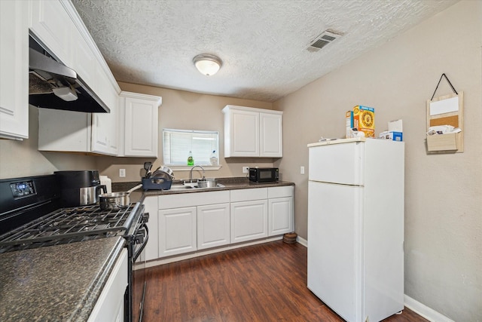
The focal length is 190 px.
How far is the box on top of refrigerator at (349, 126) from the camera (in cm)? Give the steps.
Opposite edges: (349, 110), (349, 138)
Physical size ≈ 25.4 cm
Size in pixels = 138 - 110 = 28 px
Depth = focal length · physical size / size in pixels = 190 · 25.4 / 28 = 172.4 cm
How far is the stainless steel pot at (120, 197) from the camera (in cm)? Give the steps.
Opposite edges: (98, 198), (142, 187)
Physical size ≈ 33.3 cm
Size in pixels = √((142 - 98)² + (198 - 187)²) = 45 px
Depth = focal length · physical size / size in pixels = 190 · 33.3 / 45 = 140.6 cm
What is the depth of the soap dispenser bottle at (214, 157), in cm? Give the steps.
Opposite edges: (213, 149), (215, 165)
Physical size ≈ 28.0 cm
Size in pixels = √((215 - 213)² + (165 - 149)²) = 16 px
Depth = focal length · physical size / size in pixels = 190 · 28.0 / 16 = 332.5 cm
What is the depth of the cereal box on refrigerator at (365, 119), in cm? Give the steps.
Opposite edges: (365, 106), (365, 136)
Physical size ≈ 27.5 cm
Size in pixels = 136 - 106 = 30 px
Depth = focal length · physical size / size in pixels = 190 · 27.5 / 30 = 174.2 cm
